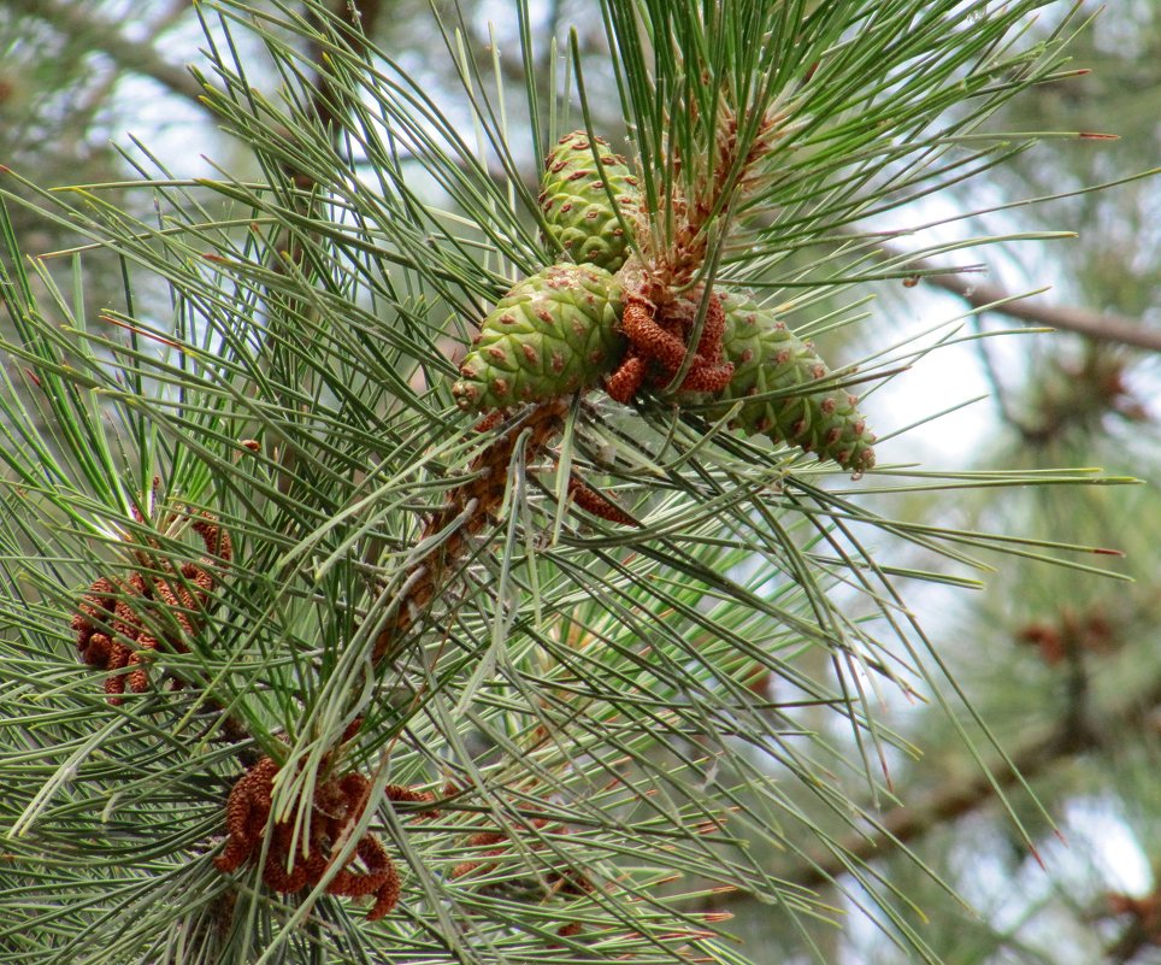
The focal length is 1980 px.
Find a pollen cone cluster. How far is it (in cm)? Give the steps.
Location: (317, 840)
Edge pixels: (228, 813), (392, 861)
Span in pixels = √((392 − 228)² + (861 − 813)²) = 171 px
Physical span ≈ 6.1 cm
Distance from the camera = focal length × physical span / span in pixels = 1980 × 6.1 / 171 = 70.6 cm
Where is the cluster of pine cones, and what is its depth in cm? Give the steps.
Location: (596, 345)
Edge pixels: (531, 276), (871, 439)
Span in pixels = √((871 − 531)² + (439 − 276)²) = 377 px
Physical span ≈ 13.1 cm
Distance from the camera = focal length × physical span / span in pixels = 1980 × 13.1 / 377 = 68.8 cm
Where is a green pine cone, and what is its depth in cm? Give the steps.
Location: (784, 371)
Edge pixels: (719, 292), (864, 470)
Span in pixels = √((864 − 719)² + (470 − 292)²) = 230 px
Physical span ≈ 8.0 cm
Distance from the camera = focal length × physical span / span in pixels = 1980 × 8.0 / 230 = 68.9 cm
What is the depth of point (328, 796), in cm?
70.5
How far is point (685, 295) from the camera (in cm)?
68.7
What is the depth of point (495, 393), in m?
0.66
